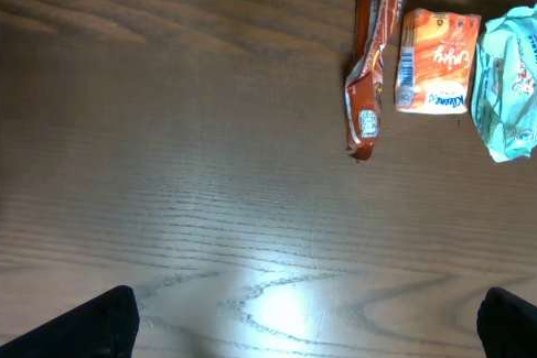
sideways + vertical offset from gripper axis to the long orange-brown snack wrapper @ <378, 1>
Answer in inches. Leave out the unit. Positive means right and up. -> [1.9, 2.9]
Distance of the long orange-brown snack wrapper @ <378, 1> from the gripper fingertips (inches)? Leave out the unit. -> 8.8
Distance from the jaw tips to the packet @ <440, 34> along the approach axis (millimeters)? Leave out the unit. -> 206
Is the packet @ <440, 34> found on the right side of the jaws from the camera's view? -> Yes
